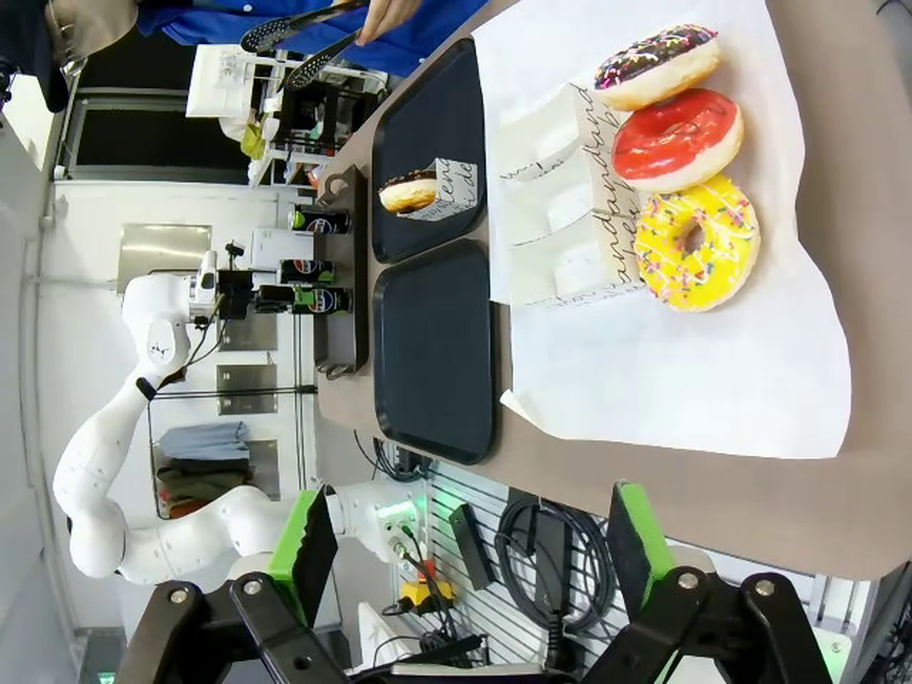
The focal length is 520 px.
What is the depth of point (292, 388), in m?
3.975
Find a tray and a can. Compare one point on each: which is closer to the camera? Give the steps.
Tray: at (435, 120), depth ≈ 66.7 cm
Can: at (292, 270), depth ≈ 100.5 cm
Comparison: 66.7 < 100.5
Closer: tray
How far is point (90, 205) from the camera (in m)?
3.095
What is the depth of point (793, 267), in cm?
25.7
